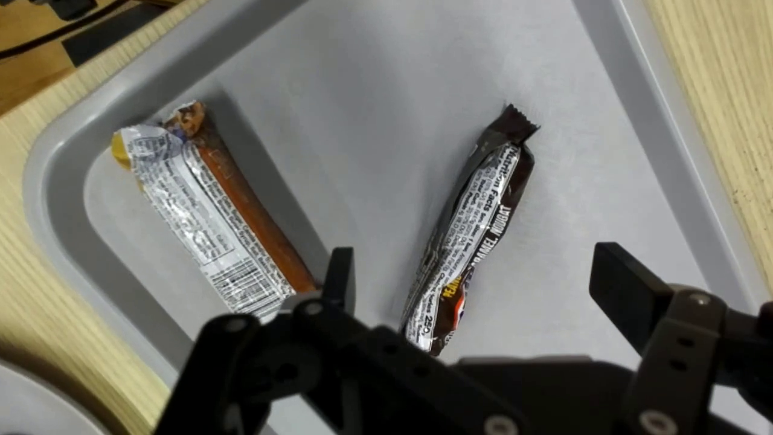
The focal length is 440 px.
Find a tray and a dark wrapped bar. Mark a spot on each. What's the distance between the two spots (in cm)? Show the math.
Tray: pixel (374, 150), depth ≈ 22.3 cm
Dark wrapped bar: pixel (465, 235), depth ≈ 21.1 cm
Offset in the image plane ≈ 6.1 cm
Depth offset = 22.3 − 21.1 = 1.2 cm
Straight-line distance = √(offset in the image plane² + depth offset²) = √(6.1² + 1.2²) = 6.2 cm
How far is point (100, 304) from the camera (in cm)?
23.6
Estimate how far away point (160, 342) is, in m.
0.247
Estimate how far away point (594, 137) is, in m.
0.220
